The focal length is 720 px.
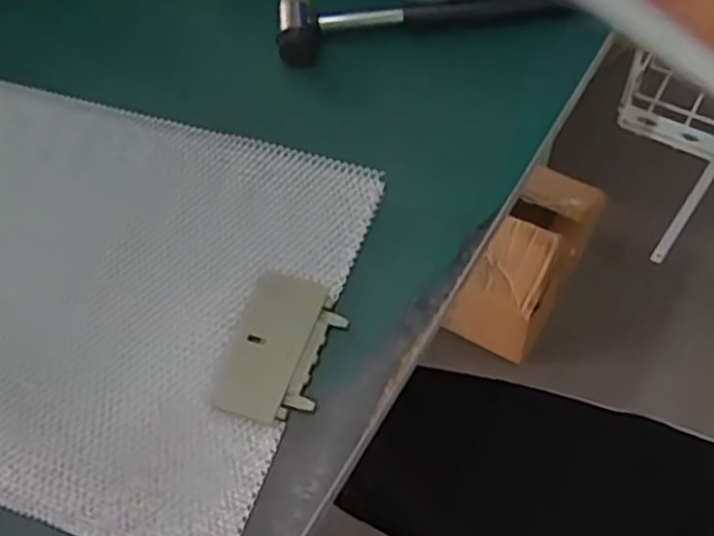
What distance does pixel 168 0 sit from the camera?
638 millimetres

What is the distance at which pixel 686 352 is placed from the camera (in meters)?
1.068

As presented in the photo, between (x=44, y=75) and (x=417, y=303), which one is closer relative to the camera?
(x=417, y=303)

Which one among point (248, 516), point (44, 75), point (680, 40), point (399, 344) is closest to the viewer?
point (680, 40)

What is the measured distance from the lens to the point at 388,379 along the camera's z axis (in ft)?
1.313

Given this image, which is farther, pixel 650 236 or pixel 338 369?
pixel 650 236

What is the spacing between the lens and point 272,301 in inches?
16.63

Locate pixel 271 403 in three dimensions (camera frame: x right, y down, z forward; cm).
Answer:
(-4.6, 7.4, 39.3)

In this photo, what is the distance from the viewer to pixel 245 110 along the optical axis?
27.64 inches

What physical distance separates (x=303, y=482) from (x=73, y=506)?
11.6cm

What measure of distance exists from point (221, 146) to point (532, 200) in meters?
0.633

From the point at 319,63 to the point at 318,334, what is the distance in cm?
22.0

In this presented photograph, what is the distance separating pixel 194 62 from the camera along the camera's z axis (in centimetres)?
67.2

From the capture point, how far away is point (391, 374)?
15.80 inches

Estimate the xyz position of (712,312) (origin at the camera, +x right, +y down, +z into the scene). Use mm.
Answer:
(547, 69, 1071)

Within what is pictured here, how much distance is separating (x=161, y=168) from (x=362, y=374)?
0.200 metres

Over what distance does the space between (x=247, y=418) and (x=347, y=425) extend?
5.4 cm

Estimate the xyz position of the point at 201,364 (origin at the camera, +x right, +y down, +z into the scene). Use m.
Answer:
(-0.087, 0.055, 0.409)

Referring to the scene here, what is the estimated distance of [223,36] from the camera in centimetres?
65.9

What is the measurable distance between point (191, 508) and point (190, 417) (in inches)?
1.90

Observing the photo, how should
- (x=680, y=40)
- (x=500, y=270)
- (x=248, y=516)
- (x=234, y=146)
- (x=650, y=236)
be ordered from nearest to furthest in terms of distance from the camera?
(x=680, y=40) → (x=248, y=516) → (x=234, y=146) → (x=500, y=270) → (x=650, y=236)

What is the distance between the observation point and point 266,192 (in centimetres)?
45.7

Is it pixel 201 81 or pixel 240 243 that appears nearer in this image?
pixel 240 243
